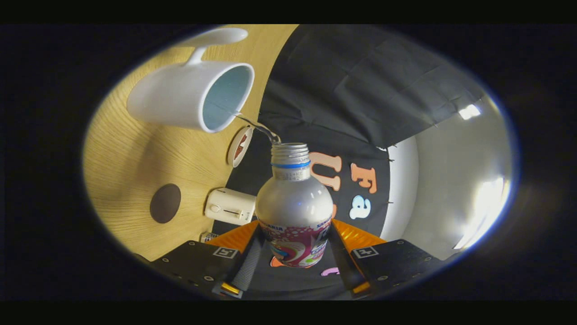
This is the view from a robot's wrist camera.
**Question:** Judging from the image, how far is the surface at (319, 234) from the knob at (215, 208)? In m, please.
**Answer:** 0.438 m.

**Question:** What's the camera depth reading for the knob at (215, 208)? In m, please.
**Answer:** 0.431 m.

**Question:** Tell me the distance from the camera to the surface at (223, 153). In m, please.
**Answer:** 0.441 m.

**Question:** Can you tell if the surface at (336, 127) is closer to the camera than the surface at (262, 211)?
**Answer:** Nope.

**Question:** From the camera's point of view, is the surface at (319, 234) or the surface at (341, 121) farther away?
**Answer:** The surface at (341, 121).

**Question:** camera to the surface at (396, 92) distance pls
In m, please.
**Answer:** 0.580 m.

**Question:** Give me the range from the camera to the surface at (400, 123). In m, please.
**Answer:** 0.793 m.

